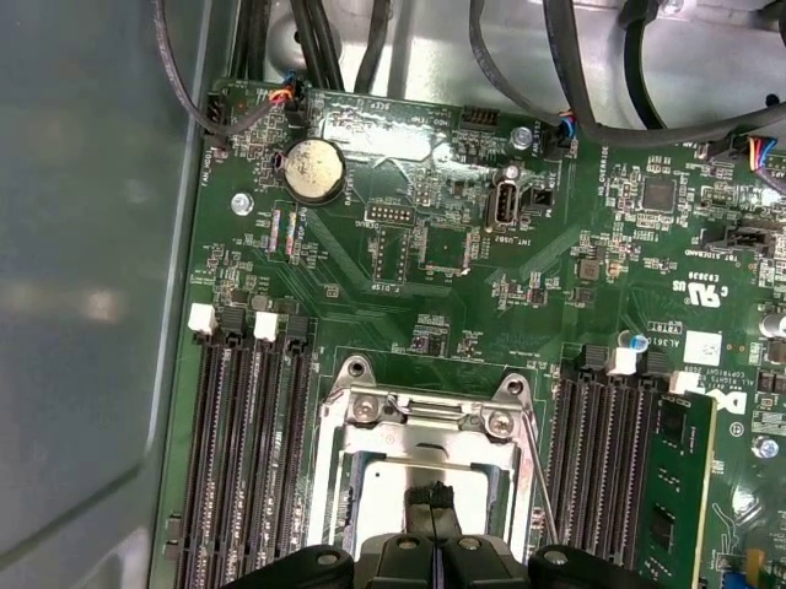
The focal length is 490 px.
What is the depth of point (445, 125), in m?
0.171
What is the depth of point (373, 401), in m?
0.163
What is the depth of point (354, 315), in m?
0.170
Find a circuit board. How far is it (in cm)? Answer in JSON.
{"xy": [615, 242], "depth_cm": 17.3}
